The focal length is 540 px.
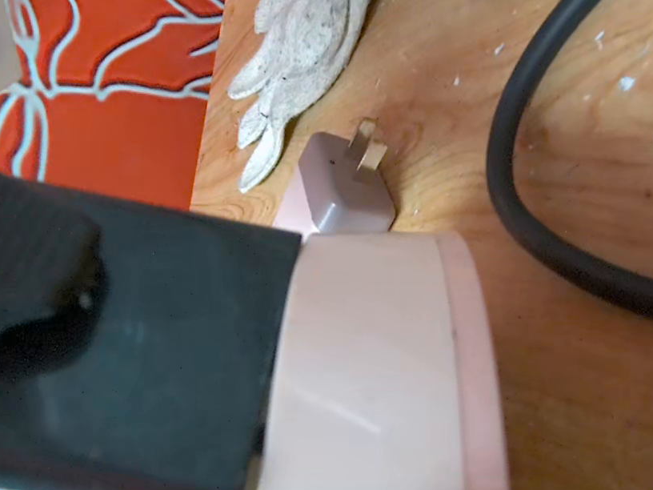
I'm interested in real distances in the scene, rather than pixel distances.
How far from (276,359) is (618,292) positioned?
0.067 meters

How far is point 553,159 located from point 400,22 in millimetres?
101

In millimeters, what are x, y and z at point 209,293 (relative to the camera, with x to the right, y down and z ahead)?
(-19, 8, 93)

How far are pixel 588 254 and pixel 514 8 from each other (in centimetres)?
7.5

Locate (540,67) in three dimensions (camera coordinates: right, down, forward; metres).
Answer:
(0.054, -0.041, 0.130)

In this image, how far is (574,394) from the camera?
107 millimetres

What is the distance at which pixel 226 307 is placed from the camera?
91mm

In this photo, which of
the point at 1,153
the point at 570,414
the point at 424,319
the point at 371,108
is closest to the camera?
the point at 424,319

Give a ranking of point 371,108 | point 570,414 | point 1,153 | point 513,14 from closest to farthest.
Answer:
point 570,414, point 513,14, point 371,108, point 1,153

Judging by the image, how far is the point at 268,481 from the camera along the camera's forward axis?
0.069m

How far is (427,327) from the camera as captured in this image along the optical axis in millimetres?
78

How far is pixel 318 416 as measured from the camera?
72mm

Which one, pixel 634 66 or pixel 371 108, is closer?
pixel 634 66

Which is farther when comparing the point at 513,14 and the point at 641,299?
the point at 513,14

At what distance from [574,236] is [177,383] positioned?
0.283 ft

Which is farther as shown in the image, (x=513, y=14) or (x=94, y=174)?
(x=94, y=174)

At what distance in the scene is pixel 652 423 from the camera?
0.092m

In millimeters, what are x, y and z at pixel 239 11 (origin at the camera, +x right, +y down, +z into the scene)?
(-67, -175, 446)

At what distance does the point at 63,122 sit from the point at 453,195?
0.467 meters

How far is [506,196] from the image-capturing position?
0.128m

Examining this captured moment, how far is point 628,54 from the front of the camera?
11.1 centimetres

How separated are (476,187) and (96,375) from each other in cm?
10.5

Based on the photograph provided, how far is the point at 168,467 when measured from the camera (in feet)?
0.245
